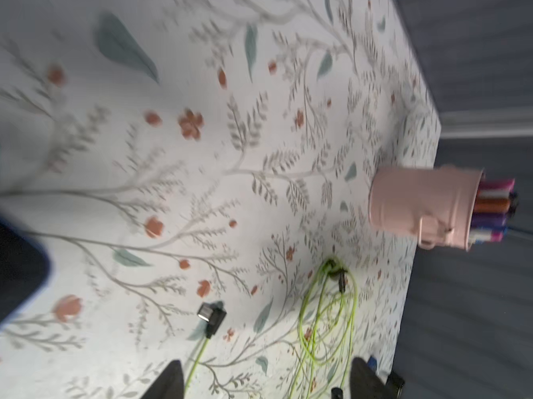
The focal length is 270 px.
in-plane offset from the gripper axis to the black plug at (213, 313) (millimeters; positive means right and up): -36, -55
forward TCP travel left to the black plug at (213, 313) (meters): 0.081
